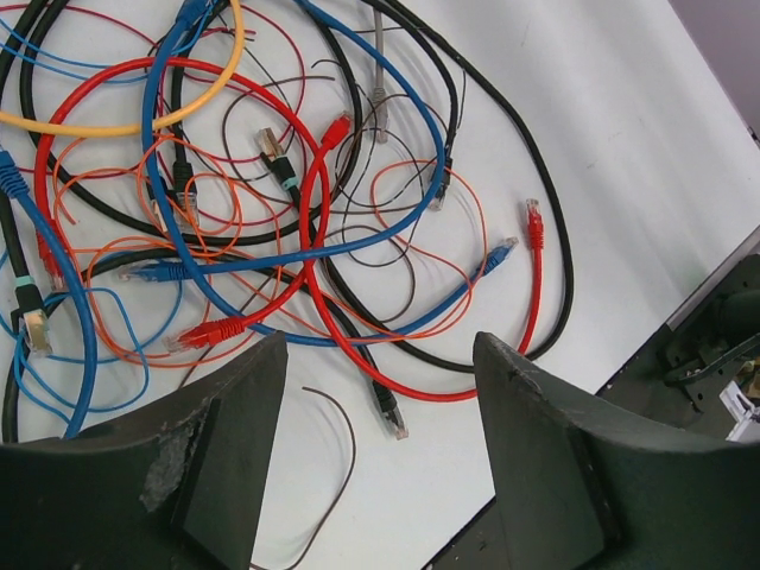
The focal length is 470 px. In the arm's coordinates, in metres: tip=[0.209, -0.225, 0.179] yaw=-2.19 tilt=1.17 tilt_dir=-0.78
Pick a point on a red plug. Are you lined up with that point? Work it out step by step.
Red plug: pixel (211, 333)
Spot straight below the gripper: (290, 377)
Error right in the image ≈ -0.050 m
Error up in the image ≈ 0.022 m
Image right, in the arm's axes = (cos(yaw), sin(yaw)) = (cos(-2.19), sin(-2.19)) = (-0.580, -0.814)
Image up, in the arm's axes = (-sin(yaw), cos(yaw)) = (0.814, -0.580)
Move = error right × image right + error up × image up = -0.050 × (-0.580, -0.814) + 0.022 × (0.814, -0.580) = (0.047, 0.028) m
Goal = tip + move = (0.209, -0.225) + (0.047, 0.028) = (0.256, -0.197) m
Distance to move = √(0.047² + 0.028²) = 0.055 m
Lined up (within 0.02 m)? 0.055 ≥ 0.02, so no
